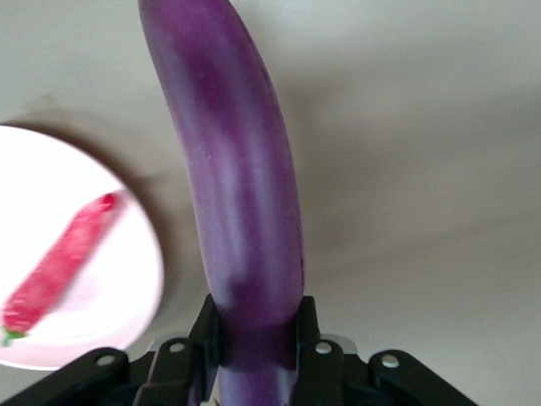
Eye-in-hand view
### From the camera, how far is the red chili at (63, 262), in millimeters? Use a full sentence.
Relative to the camera, the red chili at (63, 262) sits at a depth of 278 millimeters.

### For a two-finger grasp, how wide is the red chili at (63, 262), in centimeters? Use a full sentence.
The breadth of the red chili at (63, 262) is about 2.6 centimeters.

